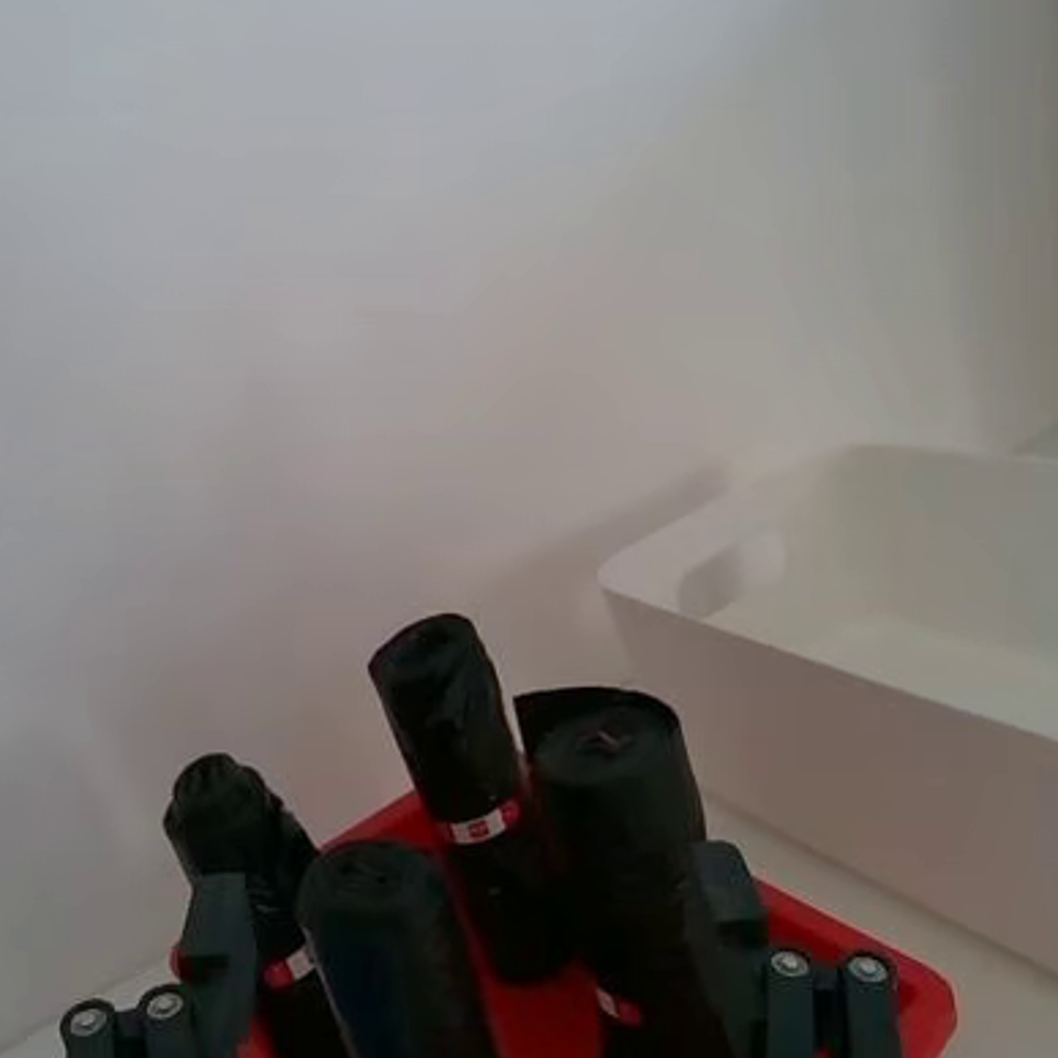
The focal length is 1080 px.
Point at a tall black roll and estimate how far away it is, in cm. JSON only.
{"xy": [434, 677], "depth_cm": 39.1}
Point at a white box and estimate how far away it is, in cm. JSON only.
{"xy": [993, 677], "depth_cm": 55.5}
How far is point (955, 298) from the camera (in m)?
0.741
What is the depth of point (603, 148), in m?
0.585
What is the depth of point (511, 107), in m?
0.555
